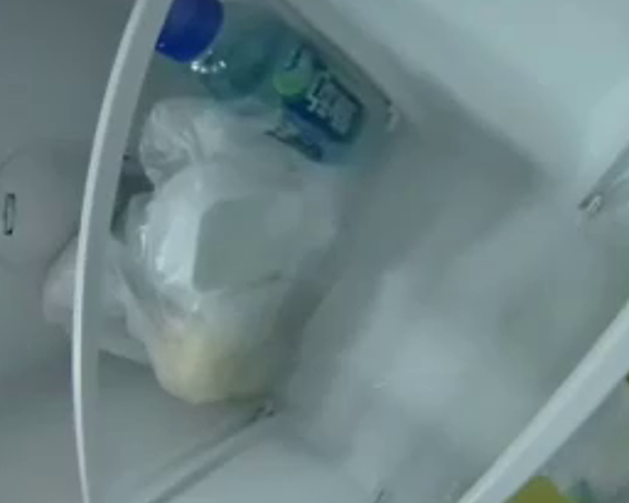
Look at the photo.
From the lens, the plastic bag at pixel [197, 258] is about 252 mm away.
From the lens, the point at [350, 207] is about 415 mm away.
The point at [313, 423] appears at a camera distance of 445 mm.
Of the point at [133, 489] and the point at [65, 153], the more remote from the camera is the point at [65, 153].
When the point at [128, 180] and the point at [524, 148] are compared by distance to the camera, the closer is the point at [524, 148].
